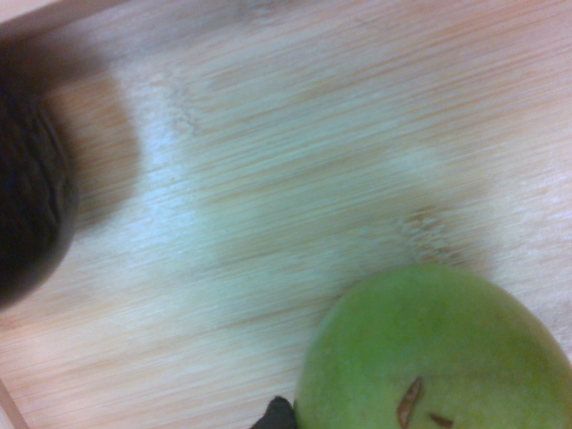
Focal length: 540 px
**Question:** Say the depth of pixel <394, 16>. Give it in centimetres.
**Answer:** 12.1 cm

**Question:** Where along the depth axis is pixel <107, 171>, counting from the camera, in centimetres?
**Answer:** 13.4 cm

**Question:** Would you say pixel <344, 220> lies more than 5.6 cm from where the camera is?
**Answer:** yes

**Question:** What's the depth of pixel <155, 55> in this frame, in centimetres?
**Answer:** 12.4 cm

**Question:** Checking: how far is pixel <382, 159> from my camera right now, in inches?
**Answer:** 5.2 in

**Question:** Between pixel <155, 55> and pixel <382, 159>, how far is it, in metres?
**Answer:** 0.059 m

